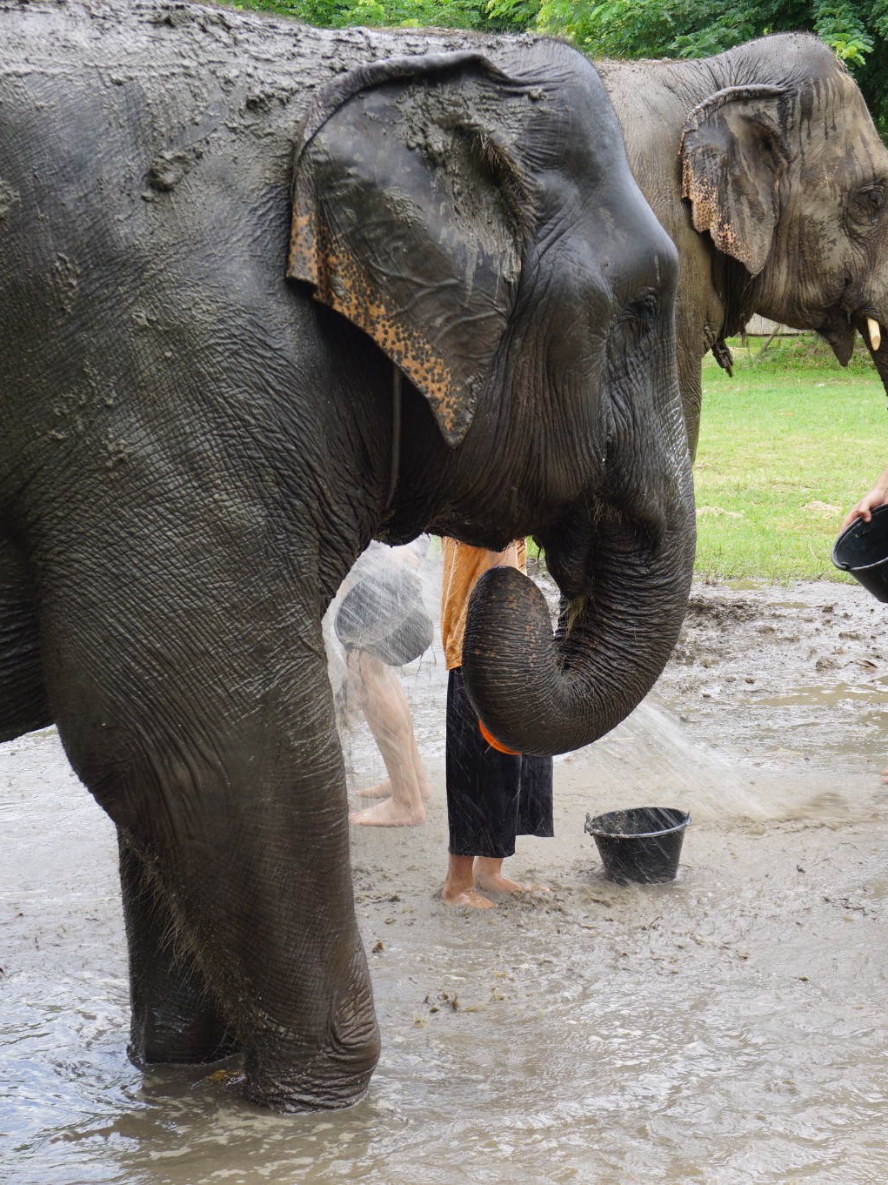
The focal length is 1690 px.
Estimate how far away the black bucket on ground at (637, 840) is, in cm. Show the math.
Edge pixels: (585, 823), (689, 823)
Actual span ~ 30.0 cm
Span in the image = 689 - 585 = 104 px
Distance = focal length * actual span / span in the image = 1690 * 30.0 / 104 = 487.5 cm
